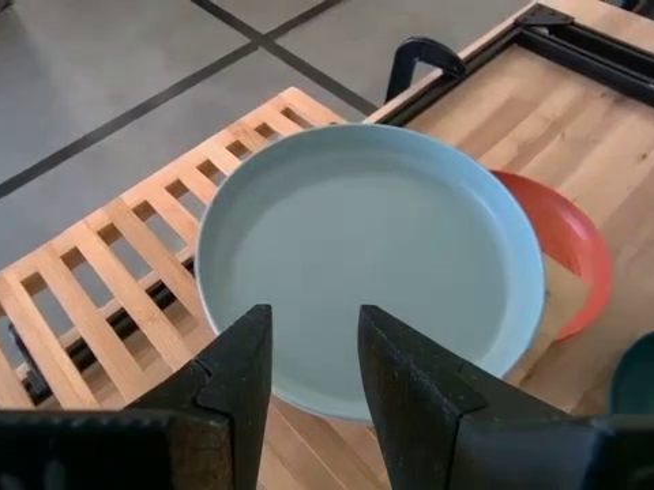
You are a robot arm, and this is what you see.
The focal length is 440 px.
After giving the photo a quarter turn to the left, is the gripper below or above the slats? above
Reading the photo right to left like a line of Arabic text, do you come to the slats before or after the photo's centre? after
